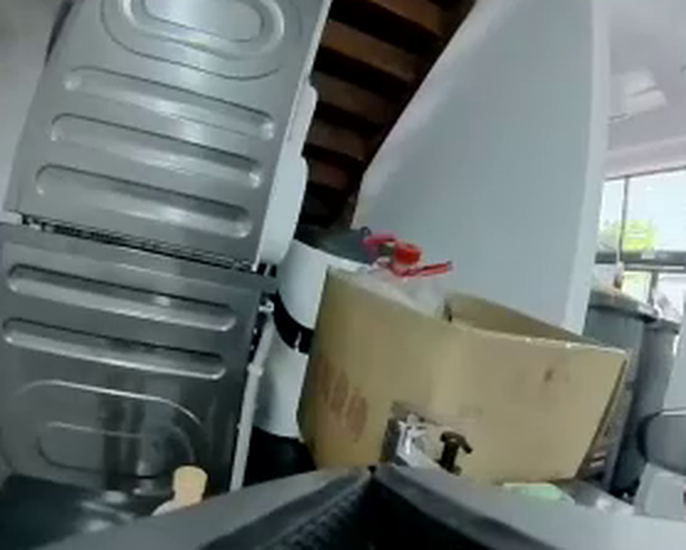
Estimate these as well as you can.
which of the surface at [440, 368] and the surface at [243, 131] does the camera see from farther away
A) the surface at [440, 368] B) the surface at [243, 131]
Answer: B
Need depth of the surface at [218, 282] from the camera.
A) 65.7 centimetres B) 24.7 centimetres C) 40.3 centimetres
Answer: A
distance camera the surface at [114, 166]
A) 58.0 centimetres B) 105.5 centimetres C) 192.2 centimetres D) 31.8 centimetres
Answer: A
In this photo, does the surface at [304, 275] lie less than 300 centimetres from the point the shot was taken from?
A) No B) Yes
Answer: B
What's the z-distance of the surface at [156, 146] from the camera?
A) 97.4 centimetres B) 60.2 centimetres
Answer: B
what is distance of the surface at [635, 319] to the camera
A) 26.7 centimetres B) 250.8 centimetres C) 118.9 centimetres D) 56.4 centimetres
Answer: C
